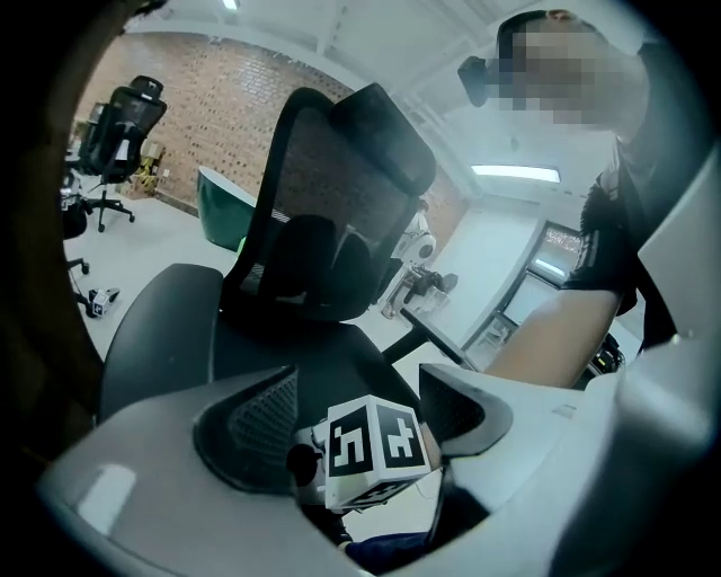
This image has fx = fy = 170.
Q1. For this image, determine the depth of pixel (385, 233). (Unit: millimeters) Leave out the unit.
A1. 548

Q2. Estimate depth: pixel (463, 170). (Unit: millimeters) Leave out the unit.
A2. 2301

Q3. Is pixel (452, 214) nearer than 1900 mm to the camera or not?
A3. no

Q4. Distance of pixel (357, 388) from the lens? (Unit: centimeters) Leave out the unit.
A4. 39.6

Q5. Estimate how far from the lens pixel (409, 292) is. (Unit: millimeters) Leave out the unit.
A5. 2563

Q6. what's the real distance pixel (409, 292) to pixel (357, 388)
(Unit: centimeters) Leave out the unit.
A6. 230.5

